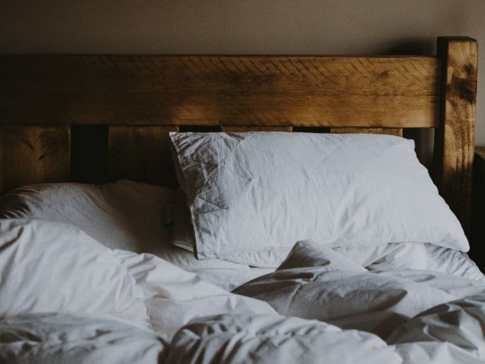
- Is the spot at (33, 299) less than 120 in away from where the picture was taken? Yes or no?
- Yes.
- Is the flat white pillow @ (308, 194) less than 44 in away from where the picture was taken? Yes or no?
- No.
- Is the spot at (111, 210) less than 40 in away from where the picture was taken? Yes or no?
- No.
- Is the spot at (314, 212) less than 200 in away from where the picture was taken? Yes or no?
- Yes.
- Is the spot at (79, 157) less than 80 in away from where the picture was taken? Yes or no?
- No.
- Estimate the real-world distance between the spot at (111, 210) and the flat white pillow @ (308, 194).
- That's roughly 0.534 m.
